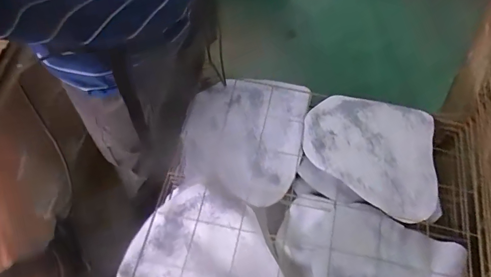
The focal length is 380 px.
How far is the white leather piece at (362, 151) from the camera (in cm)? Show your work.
Opposite edges: (302, 148), (433, 148)
Real span ≈ 31.3 cm
Span in pixels = 433 - 302 = 131 px
Depth = focal length · real span / span in pixels = 380 · 31.3 / 131 = 90.8 cm
